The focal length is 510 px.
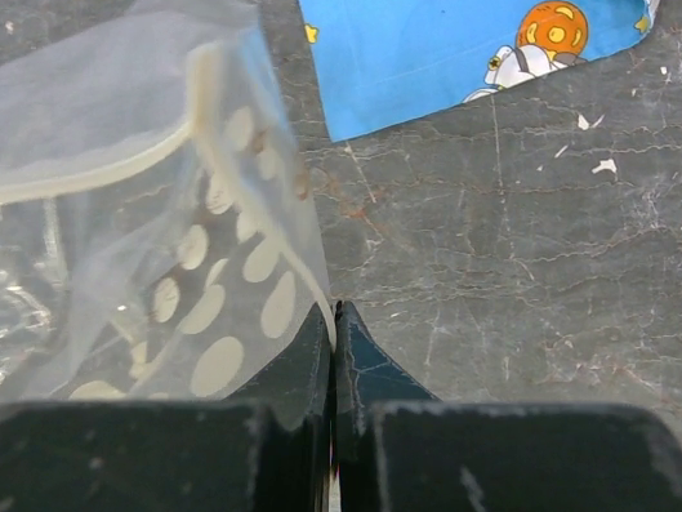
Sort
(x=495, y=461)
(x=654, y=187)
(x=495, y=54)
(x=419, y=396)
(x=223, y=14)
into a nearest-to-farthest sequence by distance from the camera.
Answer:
(x=495, y=461)
(x=419, y=396)
(x=654, y=187)
(x=495, y=54)
(x=223, y=14)

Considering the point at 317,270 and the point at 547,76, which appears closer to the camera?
the point at 547,76

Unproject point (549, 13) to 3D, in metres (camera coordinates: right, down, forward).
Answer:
(0.107, -0.124, 0.255)

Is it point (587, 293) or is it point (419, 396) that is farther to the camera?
point (587, 293)

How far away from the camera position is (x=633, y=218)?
246 mm

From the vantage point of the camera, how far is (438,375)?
28.0 cm

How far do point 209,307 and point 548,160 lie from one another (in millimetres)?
208

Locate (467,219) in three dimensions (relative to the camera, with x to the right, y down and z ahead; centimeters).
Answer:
(6.9, -2.0, 27.4)

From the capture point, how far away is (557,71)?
10.14 inches

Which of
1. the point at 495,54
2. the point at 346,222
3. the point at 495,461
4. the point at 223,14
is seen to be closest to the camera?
the point at 495,461

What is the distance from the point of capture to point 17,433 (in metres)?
0.033

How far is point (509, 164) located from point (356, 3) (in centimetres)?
13.1

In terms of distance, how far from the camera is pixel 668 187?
0.241 m

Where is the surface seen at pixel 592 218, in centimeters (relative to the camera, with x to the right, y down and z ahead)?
(12.7, -1.9, 25.3)

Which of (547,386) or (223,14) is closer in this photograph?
(547,386)

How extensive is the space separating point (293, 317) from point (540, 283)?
0.462 feet

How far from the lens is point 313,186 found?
30.6cm

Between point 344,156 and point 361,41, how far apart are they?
6.7 cm

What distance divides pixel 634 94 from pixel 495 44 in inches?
2.90

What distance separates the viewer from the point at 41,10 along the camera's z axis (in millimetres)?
388

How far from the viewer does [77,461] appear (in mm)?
32

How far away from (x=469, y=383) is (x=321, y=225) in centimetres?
12.4

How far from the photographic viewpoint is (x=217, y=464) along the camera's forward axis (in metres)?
0.032
